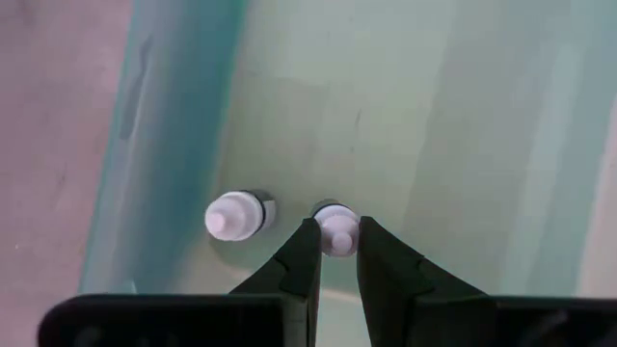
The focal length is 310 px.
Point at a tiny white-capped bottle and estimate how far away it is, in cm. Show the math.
Position in the image: (241, 213)
Endpoints: (240, 191), (240, 240)
Apparent size = 240 − 191 = 49 px
Real size ≈ 1.8 cm
Distance from the camera = focal length × real size / apparent size = 310 × 1.8 / 49 = 11.4 cm
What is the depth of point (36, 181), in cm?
15.0
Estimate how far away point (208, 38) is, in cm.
14.4
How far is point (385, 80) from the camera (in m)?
0.140
